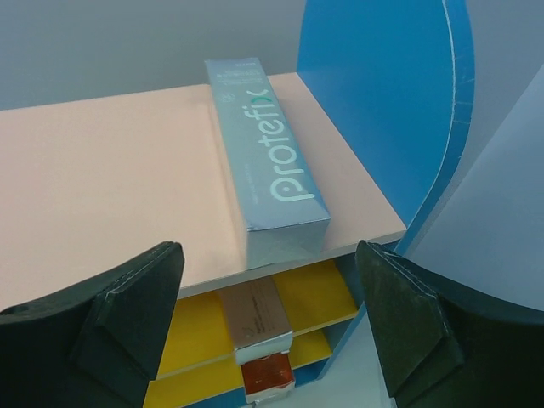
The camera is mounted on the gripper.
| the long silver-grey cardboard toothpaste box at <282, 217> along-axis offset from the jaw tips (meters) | 0.020 |
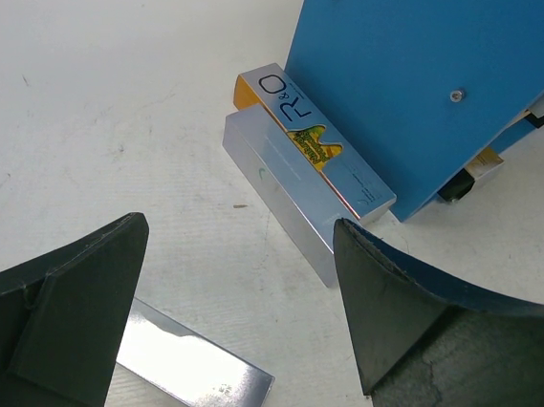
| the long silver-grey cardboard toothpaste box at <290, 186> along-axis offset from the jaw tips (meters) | 0.111 |
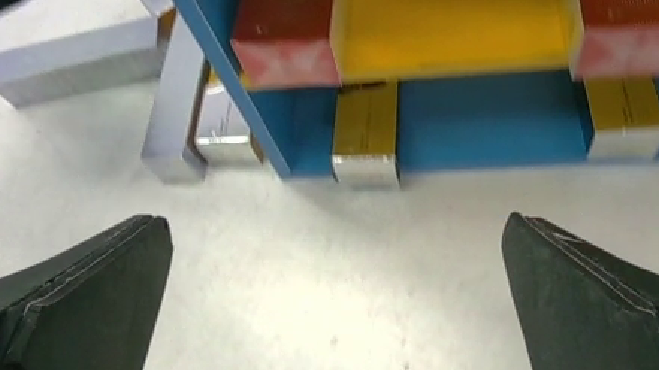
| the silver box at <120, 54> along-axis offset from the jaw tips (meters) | 0.320 |
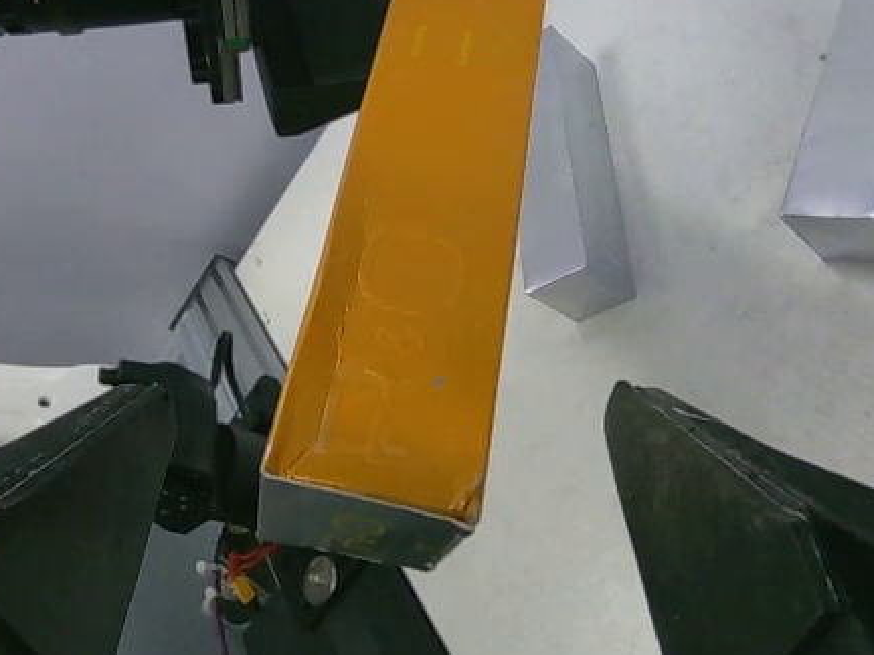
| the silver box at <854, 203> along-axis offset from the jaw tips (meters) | 0.134 |
